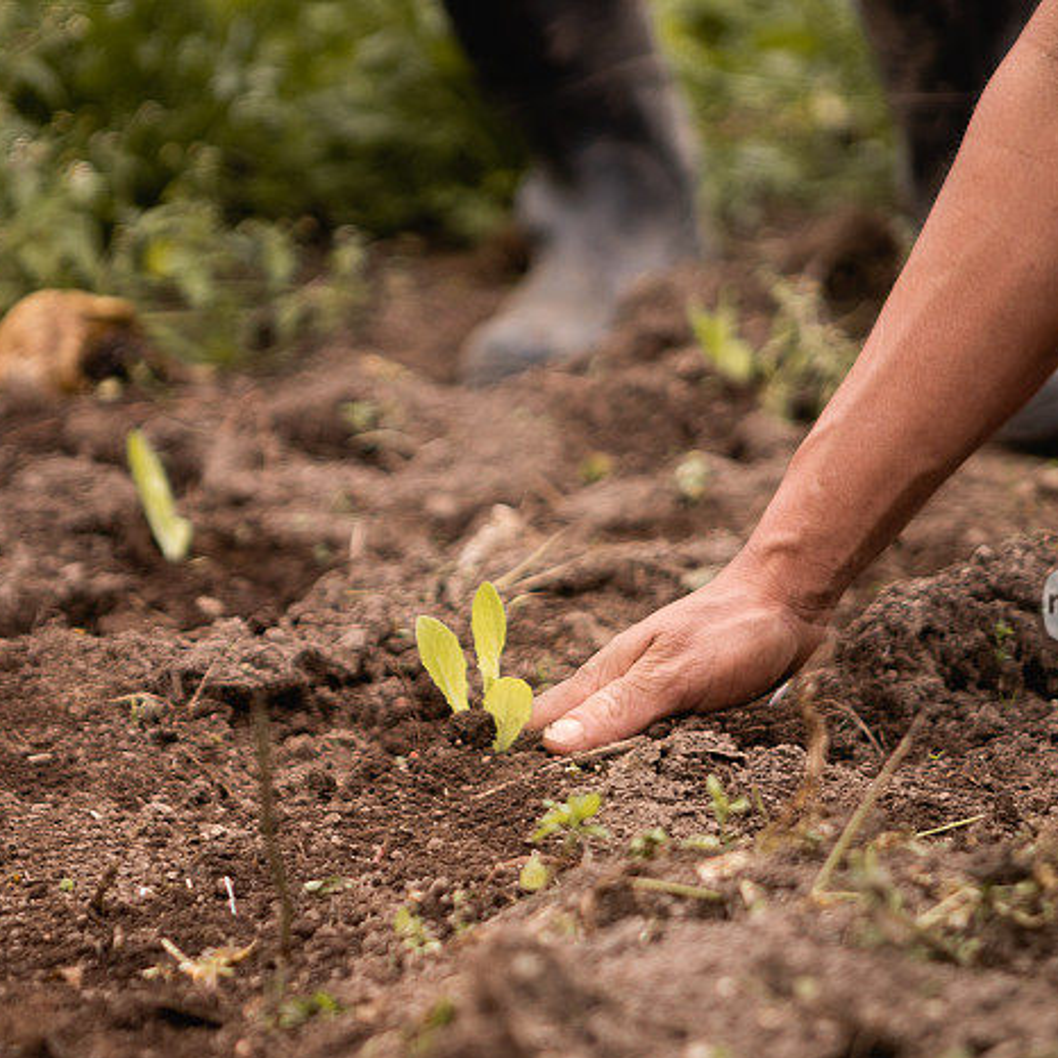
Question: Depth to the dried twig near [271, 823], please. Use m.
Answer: 0.935 m

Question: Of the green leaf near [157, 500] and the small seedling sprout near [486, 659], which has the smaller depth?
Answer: the small seedling sprout

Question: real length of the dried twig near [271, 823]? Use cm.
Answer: 10.7 cm

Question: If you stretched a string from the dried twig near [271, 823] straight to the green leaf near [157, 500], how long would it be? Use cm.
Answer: 46.4 cm

